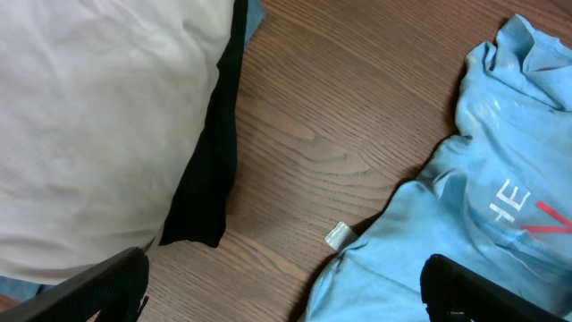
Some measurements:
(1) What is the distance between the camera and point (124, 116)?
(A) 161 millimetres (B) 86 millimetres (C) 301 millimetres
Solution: A
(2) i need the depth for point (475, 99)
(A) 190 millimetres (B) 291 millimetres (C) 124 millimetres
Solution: B
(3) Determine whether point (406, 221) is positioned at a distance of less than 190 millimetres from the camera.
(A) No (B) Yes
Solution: A
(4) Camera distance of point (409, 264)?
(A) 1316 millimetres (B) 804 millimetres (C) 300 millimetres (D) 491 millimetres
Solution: C
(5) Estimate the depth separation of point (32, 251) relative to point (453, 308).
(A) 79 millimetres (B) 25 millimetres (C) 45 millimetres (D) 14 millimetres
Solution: A
